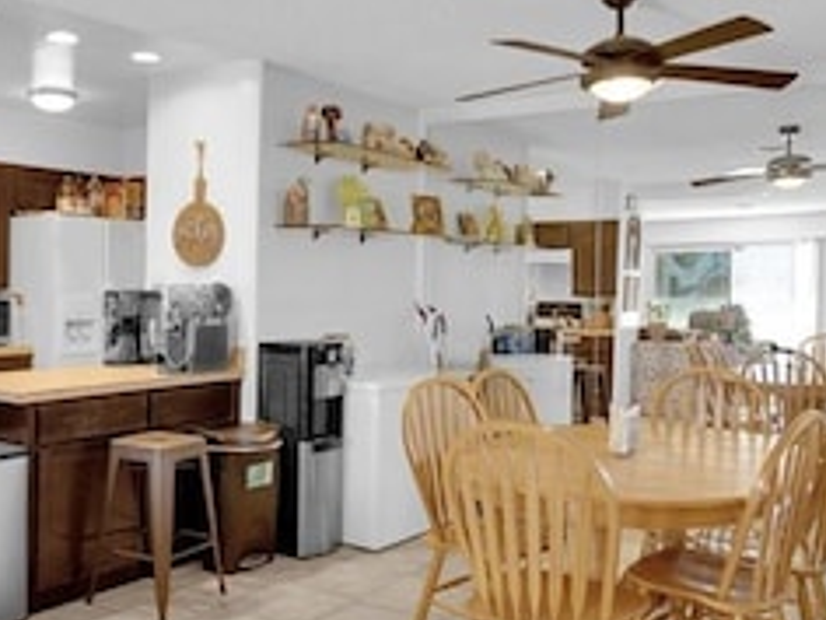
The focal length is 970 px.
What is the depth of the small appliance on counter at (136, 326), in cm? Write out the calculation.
Edge pixels: (133, 288), (133, 364)
Actual size ≈ 36.0 cm
Apparent size = 364 - 288 = 76 px
Depth = focal length × actual size / apparent size = 970 × 36.0 / 76 = 459.5 cm
